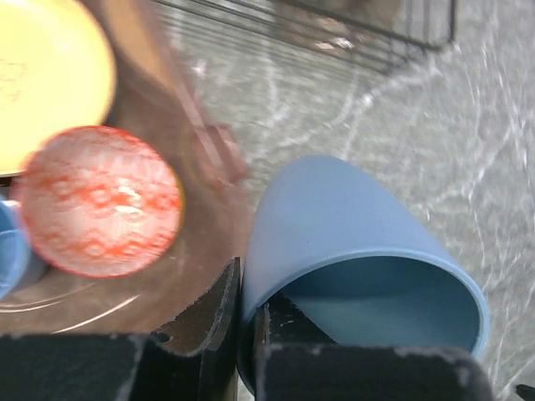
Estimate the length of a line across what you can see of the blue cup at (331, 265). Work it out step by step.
Real span ~ 6.2 cm
Edge pixels: (244, 278), (445, 249)
Apparent span = sqrt((445 - 244)**2 + (278 - 249)**2) = 203 px
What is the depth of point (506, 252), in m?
0.570
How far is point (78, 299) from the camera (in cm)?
37.1
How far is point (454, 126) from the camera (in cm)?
56.2
